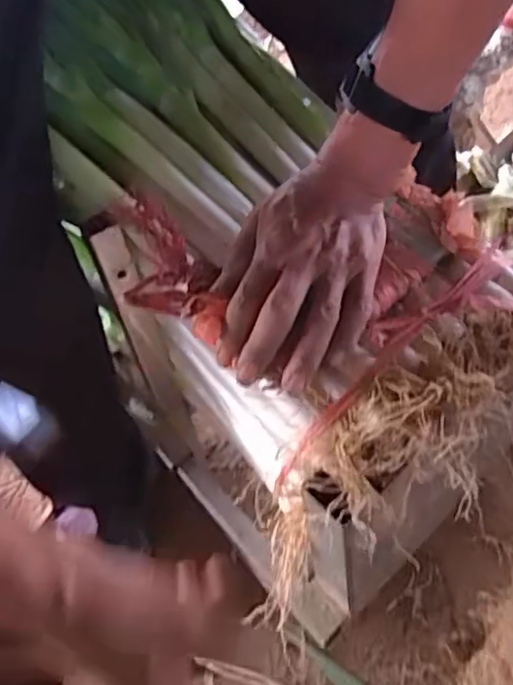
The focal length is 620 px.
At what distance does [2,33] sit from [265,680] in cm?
65.0

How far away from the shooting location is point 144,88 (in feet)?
1.864

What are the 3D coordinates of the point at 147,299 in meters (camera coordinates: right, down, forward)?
(-0.077, -0.032, 0.450)

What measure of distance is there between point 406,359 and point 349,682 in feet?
1.346

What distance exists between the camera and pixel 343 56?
0.596m

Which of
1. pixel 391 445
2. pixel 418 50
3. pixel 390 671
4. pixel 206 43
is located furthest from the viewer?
pixel 390 671

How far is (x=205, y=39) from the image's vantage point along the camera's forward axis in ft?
1.972

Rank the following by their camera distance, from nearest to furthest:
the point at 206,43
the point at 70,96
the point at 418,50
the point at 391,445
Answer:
the point at 418,50 → the point at 391,445 → the point at 70,96 → the point at 206,43

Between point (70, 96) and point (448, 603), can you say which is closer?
point (70, 96)

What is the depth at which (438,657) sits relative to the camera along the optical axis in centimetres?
67.6

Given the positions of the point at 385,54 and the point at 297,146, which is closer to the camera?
the point at 385,54

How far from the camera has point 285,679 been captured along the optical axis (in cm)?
68.4

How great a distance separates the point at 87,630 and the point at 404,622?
47.8cm

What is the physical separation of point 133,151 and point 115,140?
18 millimetres

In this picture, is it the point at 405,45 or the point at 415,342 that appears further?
the point at 415,342

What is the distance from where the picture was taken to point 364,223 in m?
0.449

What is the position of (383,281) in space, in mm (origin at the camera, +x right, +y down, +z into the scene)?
(96, -47, 456)

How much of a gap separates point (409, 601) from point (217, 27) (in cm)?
65.7

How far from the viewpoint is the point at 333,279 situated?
421 millimetres

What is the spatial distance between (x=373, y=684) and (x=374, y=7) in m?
0.682

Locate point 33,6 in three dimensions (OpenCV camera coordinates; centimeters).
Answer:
(-17.1, -25.9, 46.6)

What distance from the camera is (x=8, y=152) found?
1.508 feet

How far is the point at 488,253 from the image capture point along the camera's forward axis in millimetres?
485
